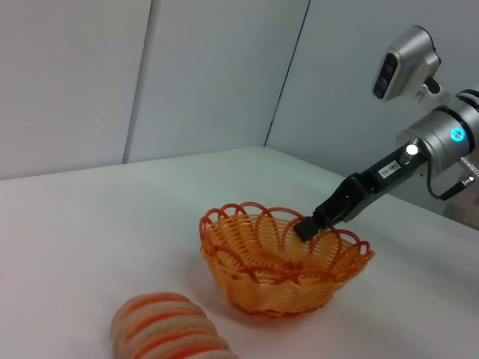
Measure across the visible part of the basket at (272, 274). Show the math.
Real span ~ 12.3 cm
Edges: (201, 249), (353, 276)
Apparent span = sqrt((353 - 201)**2 + (276 - 249)**2) = 154 px
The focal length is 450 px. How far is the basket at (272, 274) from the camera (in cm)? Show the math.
Depth = focal length * real span / apparent span = 450 * 12.3 / 154 = 35.9 cm
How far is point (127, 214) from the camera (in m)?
0.466
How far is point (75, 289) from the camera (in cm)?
32.8
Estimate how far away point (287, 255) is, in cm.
42.3
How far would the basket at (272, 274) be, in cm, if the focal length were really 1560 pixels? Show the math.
Depth = focal length * real span / apparent span = 1560 * 12.3 / 154 = 124.6 cm
